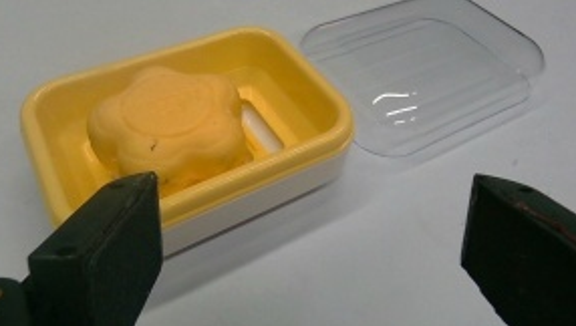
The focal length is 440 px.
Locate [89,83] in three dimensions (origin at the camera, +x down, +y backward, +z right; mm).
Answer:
(-36, -197, -91)

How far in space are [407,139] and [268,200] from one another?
0.307 ft

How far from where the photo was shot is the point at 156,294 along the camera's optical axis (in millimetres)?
169

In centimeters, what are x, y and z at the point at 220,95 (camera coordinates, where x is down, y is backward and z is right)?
(-2.8, -18.1, -2.8)

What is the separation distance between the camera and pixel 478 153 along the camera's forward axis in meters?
0.234

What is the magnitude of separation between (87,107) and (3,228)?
0.211 feet

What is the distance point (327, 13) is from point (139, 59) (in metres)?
0.155

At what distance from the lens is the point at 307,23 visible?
0.992 ft

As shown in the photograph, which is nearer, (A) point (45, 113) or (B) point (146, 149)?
(B) point (146, 149)

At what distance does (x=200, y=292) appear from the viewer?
171 millimetres

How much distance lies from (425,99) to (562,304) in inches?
7.93

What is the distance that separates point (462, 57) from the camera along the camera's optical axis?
29.0 centimetres

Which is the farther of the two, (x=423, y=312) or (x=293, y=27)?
(x=293, y=27)

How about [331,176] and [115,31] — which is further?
[115,31]

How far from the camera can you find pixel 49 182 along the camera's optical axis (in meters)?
0.157

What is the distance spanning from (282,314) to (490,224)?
0.337 ft

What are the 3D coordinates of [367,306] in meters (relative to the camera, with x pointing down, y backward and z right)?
(0.057, -0.174, 0.031)

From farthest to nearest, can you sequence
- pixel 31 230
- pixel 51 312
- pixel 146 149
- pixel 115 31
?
pixel 115 31 → pixel 31 230 → pixel 146 149 → pixel 51 312

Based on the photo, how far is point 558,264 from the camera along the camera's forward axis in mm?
71

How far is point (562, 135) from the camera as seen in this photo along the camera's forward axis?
9.79 inches

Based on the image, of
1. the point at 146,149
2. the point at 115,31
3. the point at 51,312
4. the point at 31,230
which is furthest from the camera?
the point at 115,31

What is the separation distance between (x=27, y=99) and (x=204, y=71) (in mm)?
83

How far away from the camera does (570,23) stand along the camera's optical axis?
32.9cm
